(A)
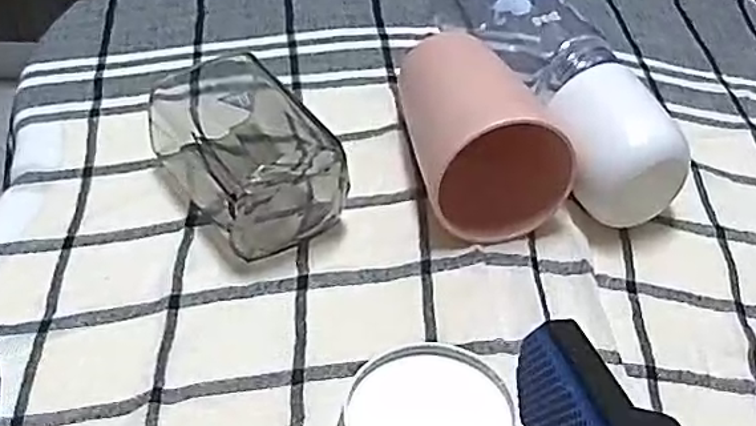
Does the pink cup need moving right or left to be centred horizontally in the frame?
Left.
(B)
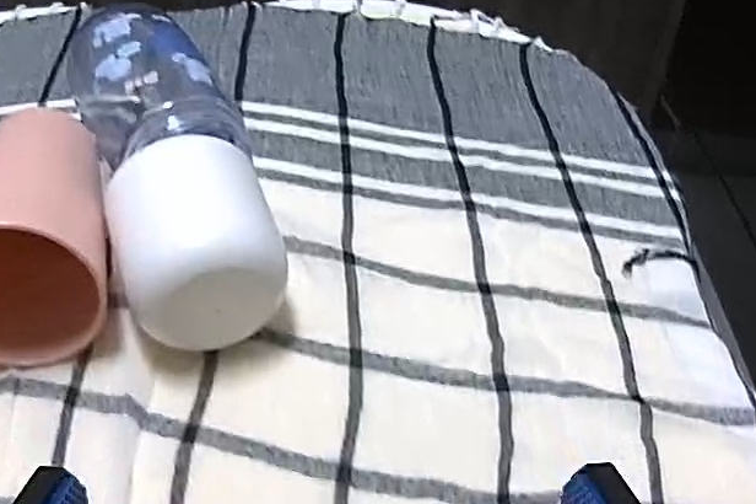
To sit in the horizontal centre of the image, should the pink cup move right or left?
Right.
